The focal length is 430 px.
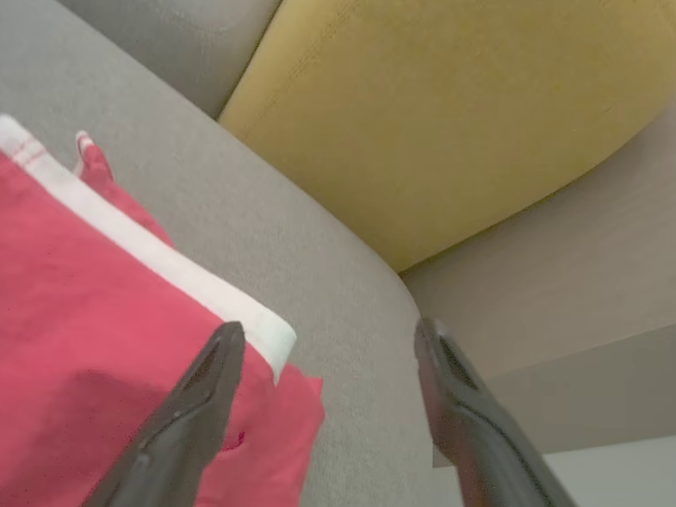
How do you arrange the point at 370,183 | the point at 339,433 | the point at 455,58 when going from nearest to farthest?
1. the point at 339,433
2. the point at 455,58
3. the point at 370,183

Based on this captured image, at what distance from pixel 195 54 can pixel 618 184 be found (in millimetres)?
468

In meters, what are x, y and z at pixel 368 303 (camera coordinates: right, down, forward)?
(0.031, 0.051, 0.430)

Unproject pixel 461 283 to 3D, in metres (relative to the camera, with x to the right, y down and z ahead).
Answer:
(0.156, 0.039, 0.542)

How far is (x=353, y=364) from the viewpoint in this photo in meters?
0.361

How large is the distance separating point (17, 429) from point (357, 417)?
24.4 cm

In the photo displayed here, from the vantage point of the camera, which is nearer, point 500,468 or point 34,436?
point 500,468

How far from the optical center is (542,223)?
1.627 ft

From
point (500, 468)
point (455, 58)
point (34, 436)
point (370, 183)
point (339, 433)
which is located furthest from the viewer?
point (370, 183)

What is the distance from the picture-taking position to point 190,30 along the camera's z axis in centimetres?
47.4

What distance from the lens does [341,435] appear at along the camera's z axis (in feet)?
1.009

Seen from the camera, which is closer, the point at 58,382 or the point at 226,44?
the point at 58,382

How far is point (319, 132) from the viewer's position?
435mm

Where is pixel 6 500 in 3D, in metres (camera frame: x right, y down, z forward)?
(-0.113, 0.084, 0.129)

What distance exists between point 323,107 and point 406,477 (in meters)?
0.344

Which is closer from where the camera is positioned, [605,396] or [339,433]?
[339,433]

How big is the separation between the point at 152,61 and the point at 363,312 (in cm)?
34.1

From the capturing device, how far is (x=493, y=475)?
2.58 inches

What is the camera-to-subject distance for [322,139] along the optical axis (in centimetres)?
44.0

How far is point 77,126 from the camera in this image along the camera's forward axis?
0.897 ft

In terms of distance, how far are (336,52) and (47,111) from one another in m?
0.238

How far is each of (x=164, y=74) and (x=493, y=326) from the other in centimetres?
44.8

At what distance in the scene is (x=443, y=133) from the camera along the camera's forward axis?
0.413m
